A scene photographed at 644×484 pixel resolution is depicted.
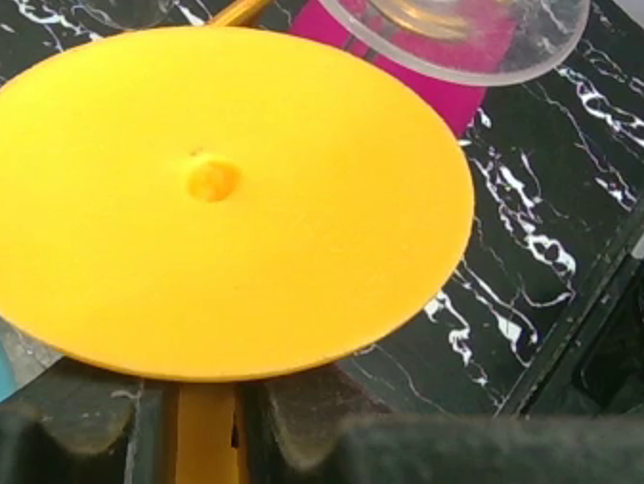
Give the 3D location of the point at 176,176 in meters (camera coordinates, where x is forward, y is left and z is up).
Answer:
(0.107, 0.021, 0.009)

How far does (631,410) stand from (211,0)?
16.37 inches

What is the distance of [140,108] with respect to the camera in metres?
0.12

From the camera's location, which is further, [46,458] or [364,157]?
[364,157]

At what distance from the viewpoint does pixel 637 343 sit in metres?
0.58

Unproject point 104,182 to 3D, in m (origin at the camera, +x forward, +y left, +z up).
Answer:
(0.105, 0.031, 0.008)

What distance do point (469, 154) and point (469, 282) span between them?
0.10 m

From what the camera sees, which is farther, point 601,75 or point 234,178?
point 601,75

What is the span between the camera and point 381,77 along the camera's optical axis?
0.13 metres

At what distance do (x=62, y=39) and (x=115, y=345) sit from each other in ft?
1.47

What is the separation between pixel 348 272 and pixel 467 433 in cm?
6.3

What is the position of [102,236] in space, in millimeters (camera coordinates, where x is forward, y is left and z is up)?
(98, 29, 1)

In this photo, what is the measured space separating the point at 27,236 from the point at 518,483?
79 mm

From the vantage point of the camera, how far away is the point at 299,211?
104 millimetres

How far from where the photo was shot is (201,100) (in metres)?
0.12

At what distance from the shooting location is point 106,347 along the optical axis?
87 mm

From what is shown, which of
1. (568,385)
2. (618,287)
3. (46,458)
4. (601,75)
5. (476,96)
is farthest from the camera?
(601,75)

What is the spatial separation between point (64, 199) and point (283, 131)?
35 millimetres

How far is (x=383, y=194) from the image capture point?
107 mm

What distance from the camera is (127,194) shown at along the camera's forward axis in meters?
0.10

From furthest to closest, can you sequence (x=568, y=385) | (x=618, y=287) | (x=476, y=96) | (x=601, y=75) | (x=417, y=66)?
1. (x=601, y=75)
2. (x=618, y=287)
3. (x=568, y=385)
4. (x=476, y=96)
5. (x=417, y=66)

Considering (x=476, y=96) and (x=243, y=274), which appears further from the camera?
(x=476, y=96)

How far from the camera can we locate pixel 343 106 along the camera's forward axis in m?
0.12
